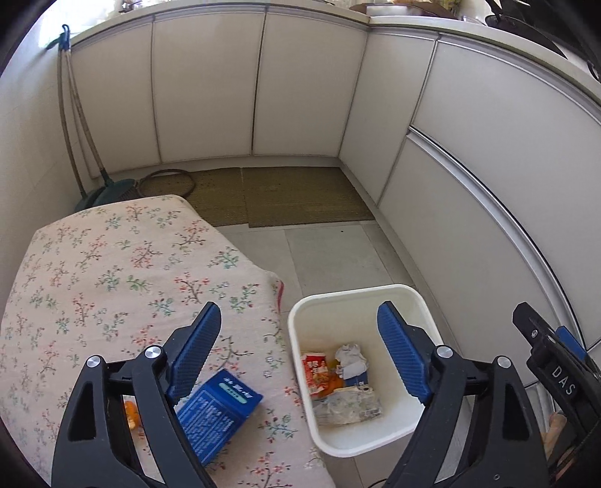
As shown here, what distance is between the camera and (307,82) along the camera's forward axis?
2.457 ft

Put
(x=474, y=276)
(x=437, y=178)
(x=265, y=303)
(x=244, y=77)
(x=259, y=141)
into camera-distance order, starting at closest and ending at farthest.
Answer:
(x=265, y=303)
(x=474, y=276)
(x=437, y=178)
(x=244, y=77)
(x=259, y=141)

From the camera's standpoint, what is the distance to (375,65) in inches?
25.26

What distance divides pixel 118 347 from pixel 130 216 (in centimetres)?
25.4

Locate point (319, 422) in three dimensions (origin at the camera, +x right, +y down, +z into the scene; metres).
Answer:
(0.041, 0.376, 0.385)

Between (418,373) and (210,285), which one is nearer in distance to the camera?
(418,373)

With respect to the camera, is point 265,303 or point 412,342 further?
point 265,303

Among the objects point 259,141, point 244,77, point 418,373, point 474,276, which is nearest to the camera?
point 418,373

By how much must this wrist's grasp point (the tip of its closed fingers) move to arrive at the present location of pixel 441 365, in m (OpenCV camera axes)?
(0.050, 0.008, -0.068)

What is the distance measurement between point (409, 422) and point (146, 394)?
39.4 cm

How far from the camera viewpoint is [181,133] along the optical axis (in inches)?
30.28

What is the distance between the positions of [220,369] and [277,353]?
0.243 ft

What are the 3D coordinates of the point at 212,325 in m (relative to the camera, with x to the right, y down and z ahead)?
(-0.041, 0.038, 0.099)

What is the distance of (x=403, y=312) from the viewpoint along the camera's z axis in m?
0.367

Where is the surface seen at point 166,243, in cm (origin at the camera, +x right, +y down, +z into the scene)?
(-22.7, -0.4, 34.9)

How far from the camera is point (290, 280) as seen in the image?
0.657m

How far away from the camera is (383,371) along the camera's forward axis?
1.397 ft

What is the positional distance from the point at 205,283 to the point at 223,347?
10.1cm

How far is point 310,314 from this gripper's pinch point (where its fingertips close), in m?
0.214

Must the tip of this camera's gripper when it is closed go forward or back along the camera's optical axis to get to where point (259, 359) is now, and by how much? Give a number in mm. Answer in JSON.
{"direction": "forward", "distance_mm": 123}

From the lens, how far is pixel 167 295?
0.288 metres

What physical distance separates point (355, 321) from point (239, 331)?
0.685ft

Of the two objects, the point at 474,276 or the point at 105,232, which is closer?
the point at 105,232

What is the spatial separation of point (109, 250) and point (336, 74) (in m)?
0.953

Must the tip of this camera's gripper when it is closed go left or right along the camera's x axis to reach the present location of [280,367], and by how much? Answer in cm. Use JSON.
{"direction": "left", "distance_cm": 2.4}

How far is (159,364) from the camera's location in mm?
62

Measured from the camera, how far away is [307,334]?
1.259ft
